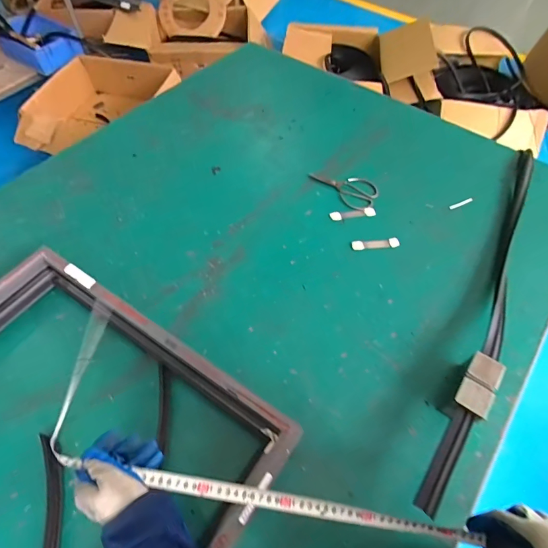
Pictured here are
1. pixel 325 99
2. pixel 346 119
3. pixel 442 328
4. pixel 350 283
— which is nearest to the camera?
pixel 442 328

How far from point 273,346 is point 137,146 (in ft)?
2.260

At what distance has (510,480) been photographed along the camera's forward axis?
1.390m

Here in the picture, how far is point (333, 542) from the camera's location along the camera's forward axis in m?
0.570

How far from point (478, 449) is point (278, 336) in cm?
39.7

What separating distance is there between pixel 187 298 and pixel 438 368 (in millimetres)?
511

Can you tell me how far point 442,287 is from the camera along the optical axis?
791 millimetres

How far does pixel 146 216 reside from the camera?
2.936ft

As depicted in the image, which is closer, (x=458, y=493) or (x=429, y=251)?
(x=458, y=493)

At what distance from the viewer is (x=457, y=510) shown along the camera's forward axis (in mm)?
602

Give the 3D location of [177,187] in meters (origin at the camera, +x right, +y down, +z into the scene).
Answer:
(-0.236, -0.212, 0.931)

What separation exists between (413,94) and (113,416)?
2.048m

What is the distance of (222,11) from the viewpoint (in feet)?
7.767

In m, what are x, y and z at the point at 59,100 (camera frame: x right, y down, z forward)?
(-1.178, -0.956, 2.097)

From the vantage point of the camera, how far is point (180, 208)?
890mm

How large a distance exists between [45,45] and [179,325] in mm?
2160

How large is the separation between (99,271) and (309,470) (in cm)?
58.2

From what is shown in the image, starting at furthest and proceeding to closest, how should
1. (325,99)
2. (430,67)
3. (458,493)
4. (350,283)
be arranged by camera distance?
(430,67) → (325,99) → (350,283) → (458,493)

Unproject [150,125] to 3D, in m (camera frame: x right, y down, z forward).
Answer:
(-0.359, -0.429, 1.105)

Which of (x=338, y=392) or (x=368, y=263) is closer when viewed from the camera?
(x=338, y=392)

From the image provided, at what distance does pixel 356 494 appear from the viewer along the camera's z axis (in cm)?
62.4

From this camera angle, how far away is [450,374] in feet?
2.306

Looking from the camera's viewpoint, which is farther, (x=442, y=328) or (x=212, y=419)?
(x=442, y=328)
